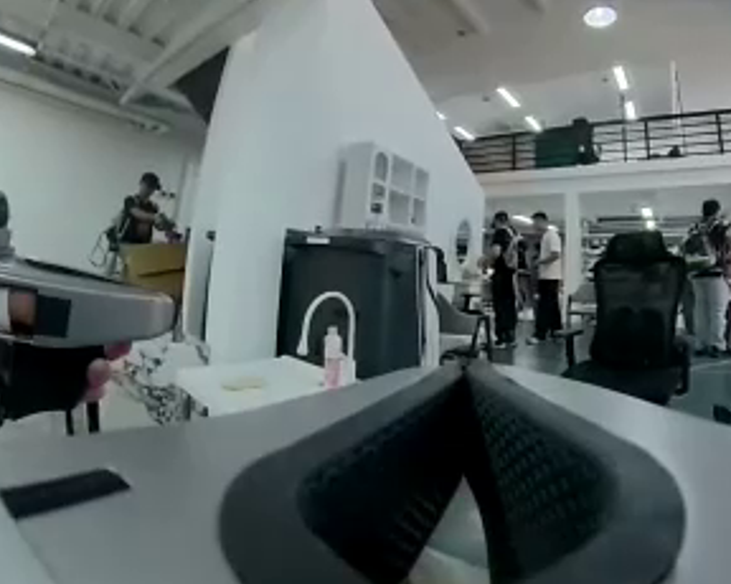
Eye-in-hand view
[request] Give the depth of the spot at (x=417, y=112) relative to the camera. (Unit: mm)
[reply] 3602 millimeters
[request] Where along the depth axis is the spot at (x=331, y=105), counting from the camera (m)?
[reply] 2.76 meters
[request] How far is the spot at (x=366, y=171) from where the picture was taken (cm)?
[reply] 288 centimeters
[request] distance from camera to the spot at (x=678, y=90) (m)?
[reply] 3.94 meters
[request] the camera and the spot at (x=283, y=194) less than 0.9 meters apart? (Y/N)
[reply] N
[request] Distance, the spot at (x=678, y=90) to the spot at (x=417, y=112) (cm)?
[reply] 434 centimeters
